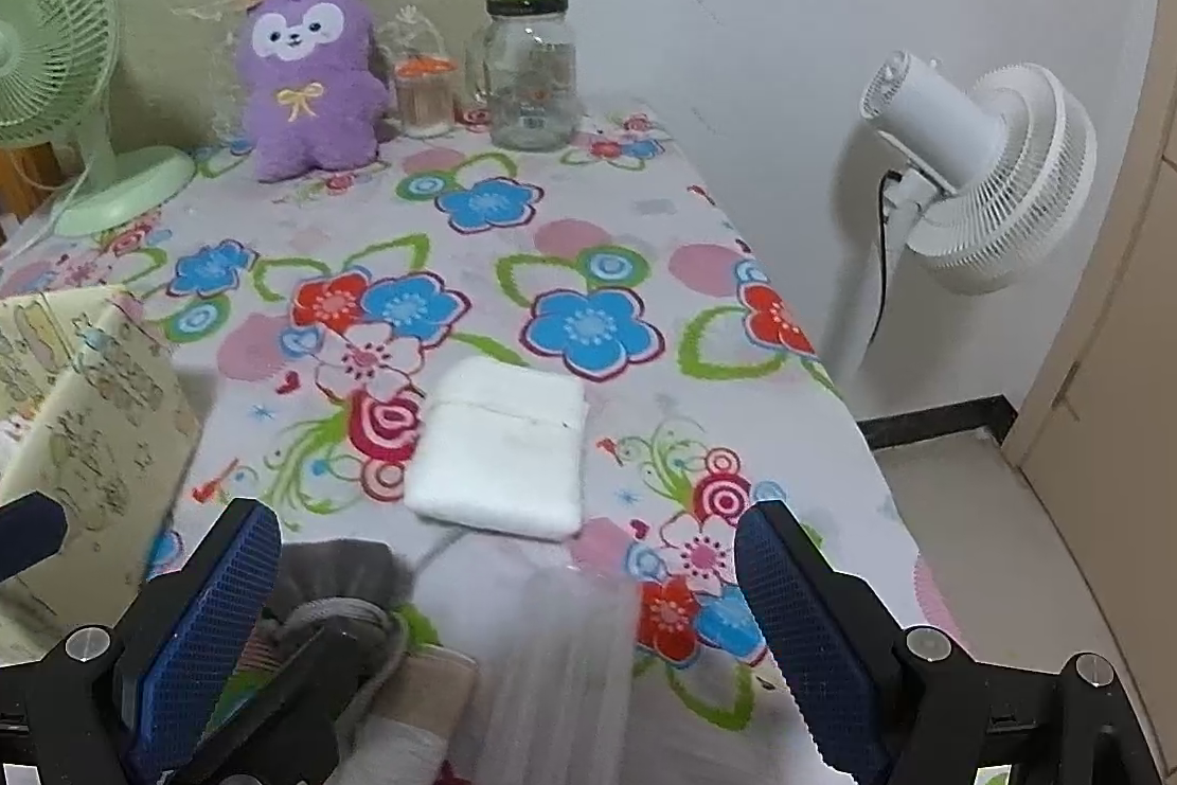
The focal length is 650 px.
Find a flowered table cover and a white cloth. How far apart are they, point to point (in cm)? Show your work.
Flowered table cover: pixel (307, 302), depth ≈ 41.8 cm
White cloth: pixel (496, 460), depth ≈ 27.0 cm
Gap in the image plane ≈ 14.7 cm
Depth gap = 41.8 - 27.0 = 14.8 cm
Straight-line distance = sqrt(gap in the image plane^2 + depth gap^2) = sqrt(14.7^2 + 14.8^2) = 20.9 cm
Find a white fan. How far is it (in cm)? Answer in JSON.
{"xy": [996, 182], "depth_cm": 52.7}
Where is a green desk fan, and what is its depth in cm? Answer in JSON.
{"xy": [13, 20], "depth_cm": 37.5}
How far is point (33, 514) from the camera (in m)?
0.141
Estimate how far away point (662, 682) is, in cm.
21.1
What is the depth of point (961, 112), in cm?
53.5
